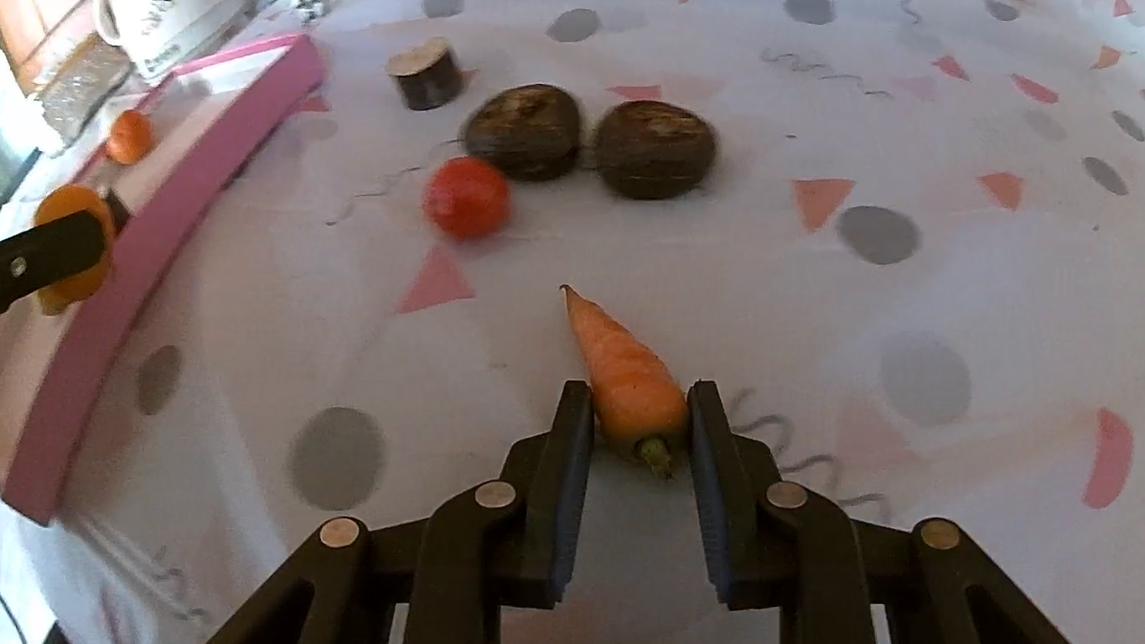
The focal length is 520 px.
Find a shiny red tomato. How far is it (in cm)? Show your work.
Position in the image: (465, 197)
Edge pixels: (442, 230), (494, 169)
Span in pixels = sqrt((494 - 442)^2 + (230 - 169)^2) = 80 px
Real span: about 2.6 cm
Distance from the camera = focal length * real span / span in pixels = 520 * 2.6 / 80 = 16.9 cm
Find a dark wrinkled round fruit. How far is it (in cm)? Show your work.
Position in the image: (651, 148)
Edge pixels: (594, 150), (716, 150)
Span in pixels = 716 - 594 = 122 px
Real span: about 4.2 cm
Distance from the camera = focal length * real span / span in pixels = 520 * 4.2 / 122 = 17.9 cm
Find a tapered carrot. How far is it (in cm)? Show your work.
Position in the image: (638, 401)
Edge pixels: (592, 388), (665, 367)
Span in pixels = sqrt((665 - 592)^2 + (388 - 367)^2) = 76 px
Real span: about 1.7 cm
Distance from the camera = focal length * real span / span in pixels = 520 * 1.7 / 76 = 11.6 cm
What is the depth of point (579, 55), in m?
0.250
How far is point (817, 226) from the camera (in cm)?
16.9
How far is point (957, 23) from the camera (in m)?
0.251
